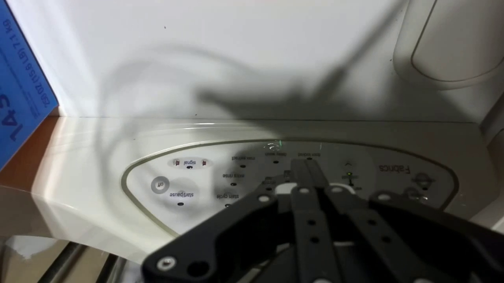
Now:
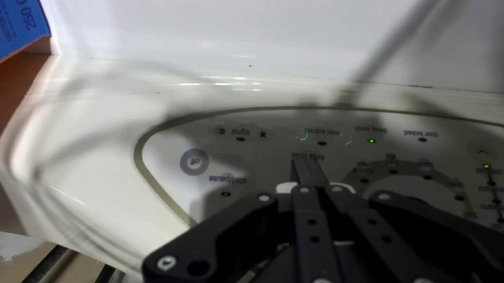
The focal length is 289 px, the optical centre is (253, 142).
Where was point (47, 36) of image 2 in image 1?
[57, 106]
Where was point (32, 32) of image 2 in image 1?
[48, 107]
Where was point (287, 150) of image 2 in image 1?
[220, 172]
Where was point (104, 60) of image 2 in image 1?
[96, 117]
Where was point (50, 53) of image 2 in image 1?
[59, 115]
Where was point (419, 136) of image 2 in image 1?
[307, 157]
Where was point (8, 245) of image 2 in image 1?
[26, 246]
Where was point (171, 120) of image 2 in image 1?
[144, 157]
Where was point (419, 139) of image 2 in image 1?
[307, 158]
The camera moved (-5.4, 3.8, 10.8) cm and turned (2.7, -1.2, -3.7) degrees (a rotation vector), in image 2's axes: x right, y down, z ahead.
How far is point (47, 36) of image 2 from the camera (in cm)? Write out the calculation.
Match in image 1: (57, 106)
Lens distortion: small
With the camera's turn undone = (57, 106) rotated by (-2.7, 1.2, 3.7) degrees = (69, 108)
Parallax in y = 108 - 36 = 72 px
Pixels from centre = 108 - 142 = -34 px
Depth = (focal length * move down - pixels from centre * move ahead) / parallax = (289 * 3.8 - (-34) * 10.8) / 72 = (1098.2 - (-367.2)) / 72 = 1465.4 / 72 = 20.4 cm
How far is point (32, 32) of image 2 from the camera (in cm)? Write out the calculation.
Match in image 1: (48, 107)
Lens distortion: small
With the camera's turn undone = (48, 107) rotated by (-2.7, 1.2, 3.7) degrees = (60, 108)
Parallax in y = 108 - 32 = 76 px
Pixels from centre = 108 - 142 = -34 px
Depth = (focal length * move down - pixels from centre * move ahead) / parallax = (289 * 3.8 - (-34) * 10.8) / 76 = (1098.2 - (-367.2)) / 76 = 1465.4 / 76 = 19.3 cm
